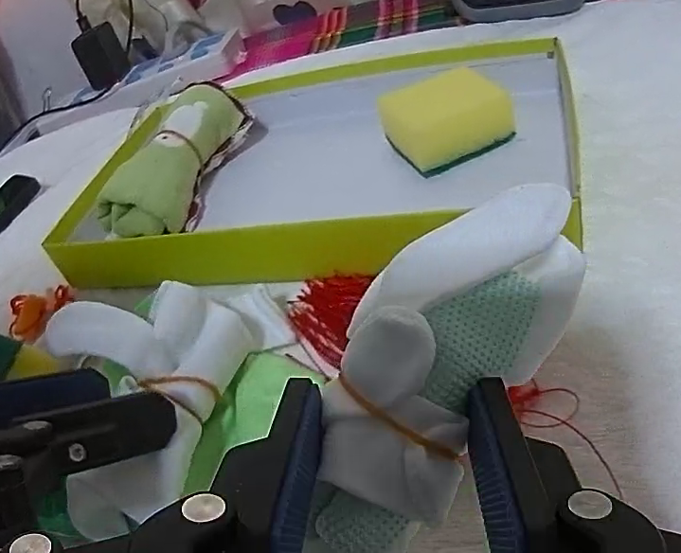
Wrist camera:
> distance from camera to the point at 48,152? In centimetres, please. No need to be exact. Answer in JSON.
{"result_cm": 51}
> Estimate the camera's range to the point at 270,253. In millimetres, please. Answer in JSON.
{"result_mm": 250}
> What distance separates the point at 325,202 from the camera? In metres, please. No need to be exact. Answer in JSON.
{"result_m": 0.29}
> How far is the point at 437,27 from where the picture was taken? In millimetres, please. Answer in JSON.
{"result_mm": 474}
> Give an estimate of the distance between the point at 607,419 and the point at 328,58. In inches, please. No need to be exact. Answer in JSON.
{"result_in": 15}
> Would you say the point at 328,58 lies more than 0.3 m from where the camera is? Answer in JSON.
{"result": true}
